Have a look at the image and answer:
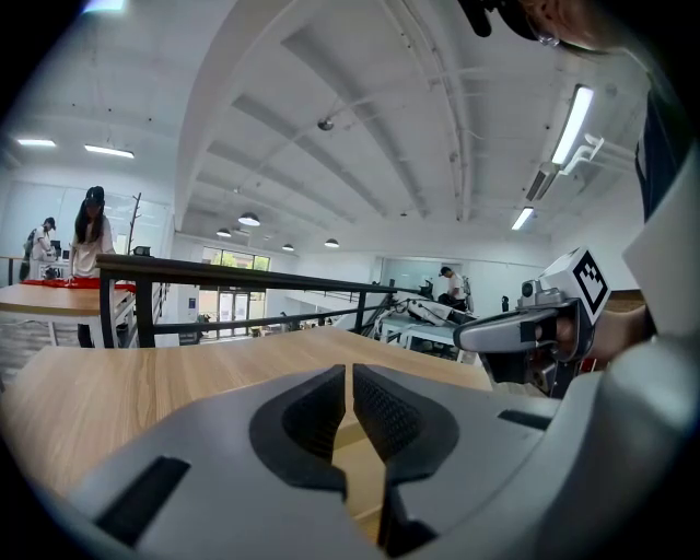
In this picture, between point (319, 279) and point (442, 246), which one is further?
point (442, 246)

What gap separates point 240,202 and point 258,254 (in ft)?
7.841

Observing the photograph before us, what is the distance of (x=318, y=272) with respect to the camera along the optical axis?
7.032 meters

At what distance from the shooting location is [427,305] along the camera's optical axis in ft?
3.959

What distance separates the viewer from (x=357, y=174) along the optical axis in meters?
3.812

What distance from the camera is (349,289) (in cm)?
126.9

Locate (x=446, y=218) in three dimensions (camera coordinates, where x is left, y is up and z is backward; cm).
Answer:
(-316.5, 209.8, -471.3)

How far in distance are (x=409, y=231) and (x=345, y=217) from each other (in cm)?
242.9

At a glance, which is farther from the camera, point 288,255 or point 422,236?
point 288,255

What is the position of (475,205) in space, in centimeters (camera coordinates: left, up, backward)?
(-340.2, 210.2, -359.3)

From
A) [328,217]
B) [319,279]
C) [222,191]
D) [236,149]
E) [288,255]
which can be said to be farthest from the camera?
[288,255]

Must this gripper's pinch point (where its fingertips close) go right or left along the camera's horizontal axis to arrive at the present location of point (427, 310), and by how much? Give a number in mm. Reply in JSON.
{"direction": "right", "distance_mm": 591}

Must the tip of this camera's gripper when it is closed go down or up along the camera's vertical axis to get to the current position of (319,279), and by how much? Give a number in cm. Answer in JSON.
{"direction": "up", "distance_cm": 7.5}

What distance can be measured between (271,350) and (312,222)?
20.955 feet

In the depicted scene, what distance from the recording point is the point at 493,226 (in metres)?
3.968

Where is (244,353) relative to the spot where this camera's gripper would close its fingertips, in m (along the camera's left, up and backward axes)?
(0.339, -0.172, -0.344)

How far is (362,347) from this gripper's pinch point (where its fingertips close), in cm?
62.0

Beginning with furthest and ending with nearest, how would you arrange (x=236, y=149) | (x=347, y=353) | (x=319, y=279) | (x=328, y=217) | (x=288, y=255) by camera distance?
(x=288, y=255) > (x=328, y=217) > (x=236, y=149) > (x=319, y=279) > (x=347, y=353)

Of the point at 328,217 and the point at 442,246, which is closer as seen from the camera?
the point at 442,246

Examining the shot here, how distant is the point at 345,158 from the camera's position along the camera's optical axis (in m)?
3.231

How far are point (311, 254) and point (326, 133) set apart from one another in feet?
16.903

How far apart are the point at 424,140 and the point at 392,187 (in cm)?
187.4

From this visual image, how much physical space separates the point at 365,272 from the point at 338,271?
1.154 m

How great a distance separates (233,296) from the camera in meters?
6.609

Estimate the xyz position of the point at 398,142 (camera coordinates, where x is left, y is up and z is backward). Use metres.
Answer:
(-0.924, 2.603, -2.467)

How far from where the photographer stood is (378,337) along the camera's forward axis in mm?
1271

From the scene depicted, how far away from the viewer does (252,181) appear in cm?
375.9
